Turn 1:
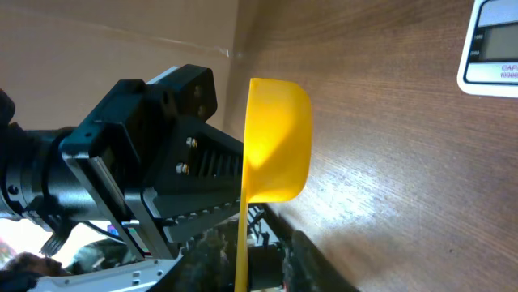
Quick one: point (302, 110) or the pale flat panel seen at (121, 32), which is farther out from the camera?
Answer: pale flat panel seen at (121, 32)
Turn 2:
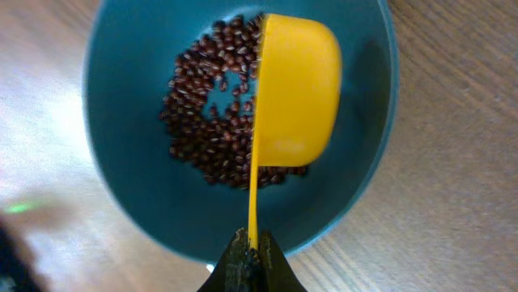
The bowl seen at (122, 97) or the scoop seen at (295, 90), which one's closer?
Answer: scoop
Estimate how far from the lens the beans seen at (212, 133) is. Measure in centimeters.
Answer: 19.2
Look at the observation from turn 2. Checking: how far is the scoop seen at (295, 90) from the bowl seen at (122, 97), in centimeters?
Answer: 12.1
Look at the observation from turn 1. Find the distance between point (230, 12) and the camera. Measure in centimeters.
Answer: 82.0
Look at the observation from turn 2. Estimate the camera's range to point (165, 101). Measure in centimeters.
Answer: 19.7
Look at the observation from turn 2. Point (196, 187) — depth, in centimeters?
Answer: 18.7
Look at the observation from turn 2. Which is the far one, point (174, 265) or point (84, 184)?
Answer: point (84, 184)
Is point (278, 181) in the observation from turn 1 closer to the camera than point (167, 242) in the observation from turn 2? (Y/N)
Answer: Y.
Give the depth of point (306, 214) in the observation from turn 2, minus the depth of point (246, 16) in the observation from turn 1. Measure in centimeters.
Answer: -59.6
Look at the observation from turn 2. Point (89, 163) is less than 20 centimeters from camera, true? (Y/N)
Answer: N.
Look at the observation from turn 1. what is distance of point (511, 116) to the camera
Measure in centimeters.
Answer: 18.1
